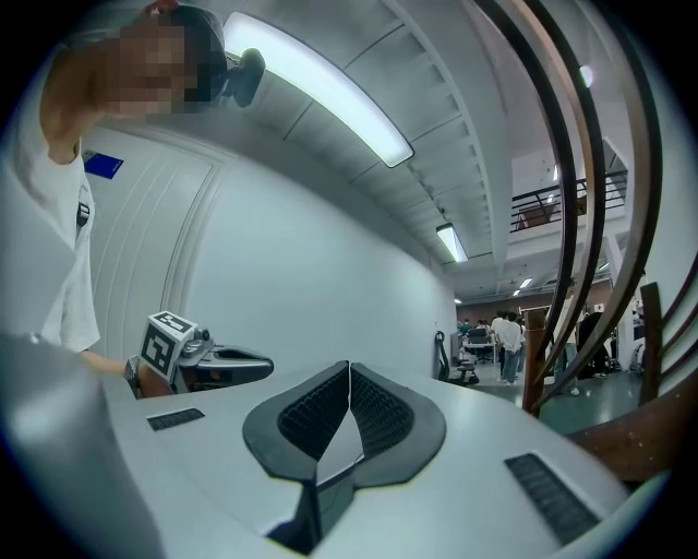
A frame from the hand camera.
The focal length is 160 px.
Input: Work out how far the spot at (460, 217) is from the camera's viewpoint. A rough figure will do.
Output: 1.9 m
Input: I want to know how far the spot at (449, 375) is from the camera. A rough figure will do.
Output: 2.0 m
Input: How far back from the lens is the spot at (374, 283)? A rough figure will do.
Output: 1.5 m
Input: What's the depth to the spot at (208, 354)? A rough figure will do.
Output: 0.2 m
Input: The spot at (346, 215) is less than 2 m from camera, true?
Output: yes
